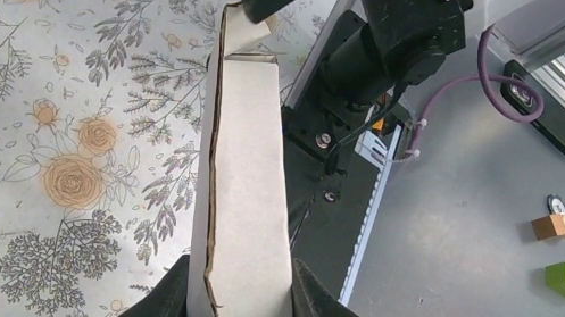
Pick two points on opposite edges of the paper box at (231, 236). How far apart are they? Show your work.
Real size ≈ 2.5 cm
Endpoints: (193, 236), (288, 238)
Size in pixels = √((288 - 193)² + (238 - 236)²) = 95 px
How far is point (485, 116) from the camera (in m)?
0.63
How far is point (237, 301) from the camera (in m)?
0.11
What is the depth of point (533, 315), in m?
0.54
